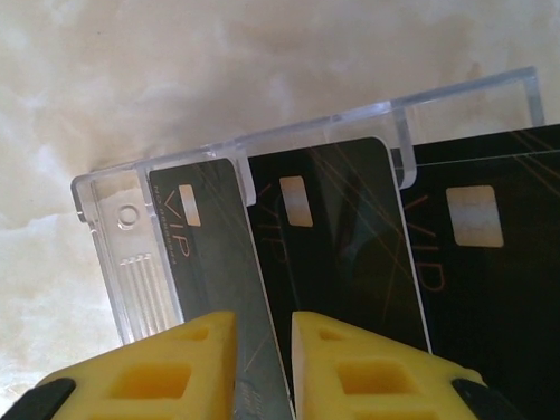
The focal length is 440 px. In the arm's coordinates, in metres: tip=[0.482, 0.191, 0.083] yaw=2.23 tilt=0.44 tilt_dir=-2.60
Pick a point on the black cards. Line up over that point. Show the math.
Black cards: pixel (335, 240)
Spot straight below the gripper: (263, 318)
Error right in the image ≈ 0.014 m
Error up in the image ≈ 0.020 m
Image right, in the arm's axes = (cos(yaw), sin(yaw)) = (cos(2.23), sin(2.23)) = (-0.612, 0.790)
Image up, in the arm's axes = (-sin(yaw), cos(yaw)) = (-0.790, -0.612)
Move = error right × image right + error up × image up = 0.014 × (-0.612, 0.790) + 0.020 × (-0.790, -0.612) = (-0.024, -0.001) m
Target = tip + move = (0.482, 0.191) + (-0.024, -0.001) = (0.458, 0.190) m
Length of the move = √((-0.024)² + (-0.001)²) = 0.024 m
Lined up before the move (within 0.02 m)? 0.024 ≥ 0.02, so no
